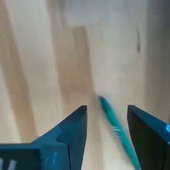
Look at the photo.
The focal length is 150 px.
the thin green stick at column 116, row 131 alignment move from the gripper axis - 1 centimeter to the right / 4 centimeters down
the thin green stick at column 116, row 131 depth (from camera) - 15 centimeters
